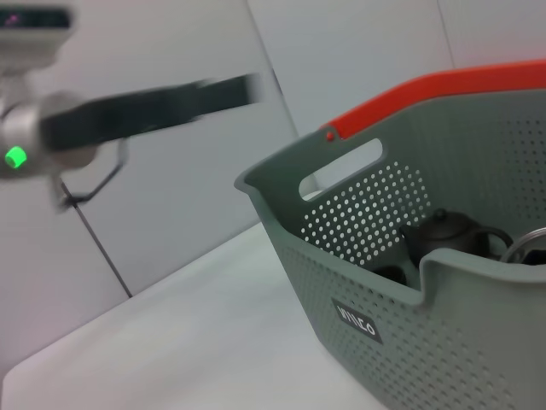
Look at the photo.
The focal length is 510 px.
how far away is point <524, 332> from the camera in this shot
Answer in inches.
Its depth is about 9 inches.

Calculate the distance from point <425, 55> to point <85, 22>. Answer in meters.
Best guess: 0.49 meters.

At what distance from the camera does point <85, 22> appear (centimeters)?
76 centimeters, roughly.

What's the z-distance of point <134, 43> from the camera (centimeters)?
Its depth is about 79 centimeters.

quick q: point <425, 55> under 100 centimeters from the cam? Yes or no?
Yes

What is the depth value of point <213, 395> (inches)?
About 22 inches.

